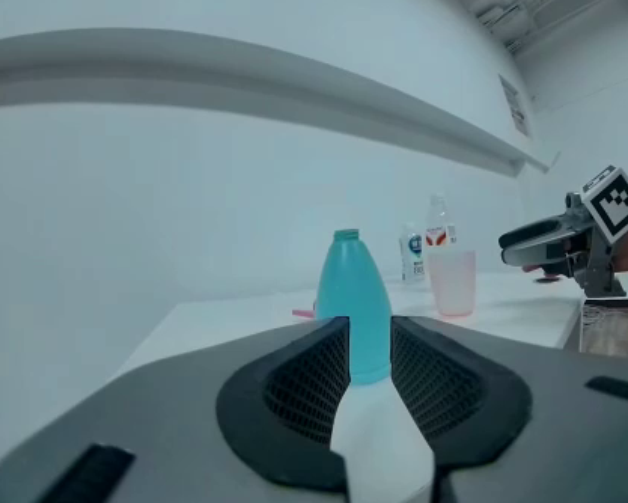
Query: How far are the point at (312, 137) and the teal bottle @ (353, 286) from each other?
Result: Approx. 69.4 centimeters
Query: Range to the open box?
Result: Open box not found
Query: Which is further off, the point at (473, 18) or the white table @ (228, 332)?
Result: The point at (473, 18)
